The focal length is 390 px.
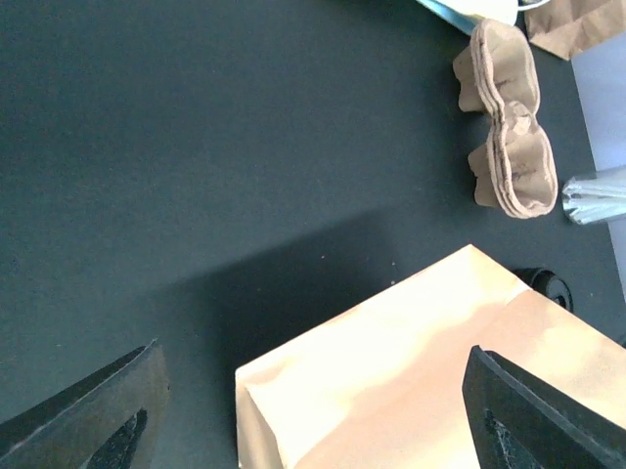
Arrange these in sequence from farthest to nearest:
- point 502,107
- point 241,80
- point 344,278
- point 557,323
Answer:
point 502,107
point 344,278
point 241,80
point 557,323

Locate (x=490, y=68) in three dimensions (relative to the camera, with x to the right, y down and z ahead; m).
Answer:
(0.180, -0.172, 0.387)

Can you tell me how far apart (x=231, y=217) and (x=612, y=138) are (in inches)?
26.18

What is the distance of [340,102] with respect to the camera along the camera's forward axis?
1.119 ft

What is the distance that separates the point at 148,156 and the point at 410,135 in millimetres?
253

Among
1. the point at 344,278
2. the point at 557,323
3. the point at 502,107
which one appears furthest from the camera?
the point at 502,107

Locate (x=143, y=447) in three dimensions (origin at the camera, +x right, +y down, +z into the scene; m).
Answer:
(-0.038, 0.046, 0.083)

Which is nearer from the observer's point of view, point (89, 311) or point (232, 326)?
point (89, 311)

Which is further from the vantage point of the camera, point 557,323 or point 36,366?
point 557,323

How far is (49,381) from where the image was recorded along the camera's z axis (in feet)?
0.68

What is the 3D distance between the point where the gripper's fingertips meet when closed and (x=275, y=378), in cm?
10.3

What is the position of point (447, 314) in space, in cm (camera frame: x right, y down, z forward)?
(8.4, 4.8, 24.1)

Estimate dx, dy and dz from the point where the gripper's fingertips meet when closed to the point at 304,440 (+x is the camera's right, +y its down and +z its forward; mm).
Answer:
(-5, 58, 75)

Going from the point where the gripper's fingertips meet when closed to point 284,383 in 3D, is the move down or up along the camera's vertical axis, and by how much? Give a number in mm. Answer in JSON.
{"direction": "down", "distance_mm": 39}

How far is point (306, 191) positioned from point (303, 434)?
188mm

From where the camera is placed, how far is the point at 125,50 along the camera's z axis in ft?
0.81

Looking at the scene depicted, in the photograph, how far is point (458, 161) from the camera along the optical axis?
16.73 inches

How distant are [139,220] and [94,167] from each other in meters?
0.04

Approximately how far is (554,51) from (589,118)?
0.14m

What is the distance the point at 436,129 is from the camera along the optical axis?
1.346 ft

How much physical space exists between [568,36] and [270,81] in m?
0.51

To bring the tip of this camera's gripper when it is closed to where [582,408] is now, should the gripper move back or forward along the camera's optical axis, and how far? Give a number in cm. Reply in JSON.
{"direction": "back", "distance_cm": 3.2}

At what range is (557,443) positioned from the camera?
0.197 feet

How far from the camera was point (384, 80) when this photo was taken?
1.229 feet

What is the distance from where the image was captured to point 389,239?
356 millimetres

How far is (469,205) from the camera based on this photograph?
42.8 centimetres

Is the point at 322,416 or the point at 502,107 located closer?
the point at 322,416
